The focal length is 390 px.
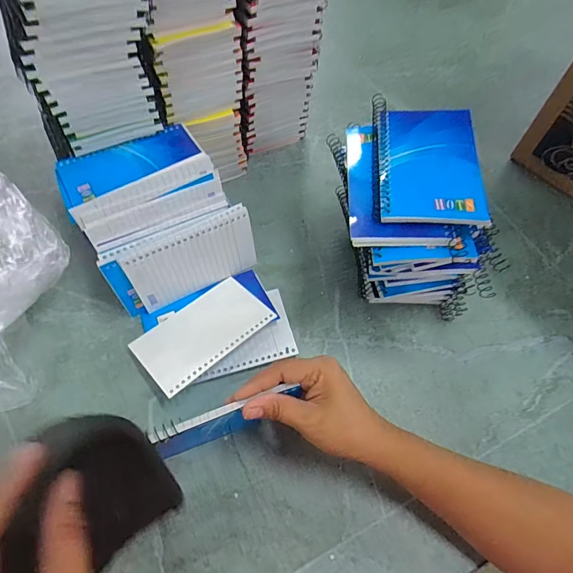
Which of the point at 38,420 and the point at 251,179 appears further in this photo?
the point at 251,179

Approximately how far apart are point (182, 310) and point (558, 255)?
0.444 meters

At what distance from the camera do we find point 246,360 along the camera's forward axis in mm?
385

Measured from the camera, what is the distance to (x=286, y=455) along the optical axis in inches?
13.87

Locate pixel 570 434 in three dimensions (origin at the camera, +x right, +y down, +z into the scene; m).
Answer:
(0.267, 0.138, 0.364)

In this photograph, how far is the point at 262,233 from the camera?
1.548 ft

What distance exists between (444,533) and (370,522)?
0.196 ft

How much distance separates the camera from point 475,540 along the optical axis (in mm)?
297

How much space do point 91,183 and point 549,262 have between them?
0.509 metres

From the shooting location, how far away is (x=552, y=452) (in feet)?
1.167

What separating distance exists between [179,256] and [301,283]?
0.138 m

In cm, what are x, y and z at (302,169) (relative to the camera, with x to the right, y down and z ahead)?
(2.3, -16.3, 53.9)

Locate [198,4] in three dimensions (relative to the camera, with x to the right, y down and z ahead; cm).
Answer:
(-8.2, -26.3, 36.1)

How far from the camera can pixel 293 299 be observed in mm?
429

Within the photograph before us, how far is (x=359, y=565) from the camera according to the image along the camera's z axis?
311 mm

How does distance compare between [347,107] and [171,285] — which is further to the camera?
[347,107]

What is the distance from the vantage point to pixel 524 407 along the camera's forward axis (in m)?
0.374

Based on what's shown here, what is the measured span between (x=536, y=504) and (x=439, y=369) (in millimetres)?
134

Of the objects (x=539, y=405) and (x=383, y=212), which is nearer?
(x=383, y=212)

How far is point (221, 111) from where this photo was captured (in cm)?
44.9

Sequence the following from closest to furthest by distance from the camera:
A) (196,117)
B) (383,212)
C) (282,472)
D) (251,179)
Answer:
1. (383,212)
2. (282,472)
3. (196,117)
4. (251,179)

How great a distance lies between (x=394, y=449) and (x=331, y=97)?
53.9 centimetres

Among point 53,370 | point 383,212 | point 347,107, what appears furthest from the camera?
point 347,107
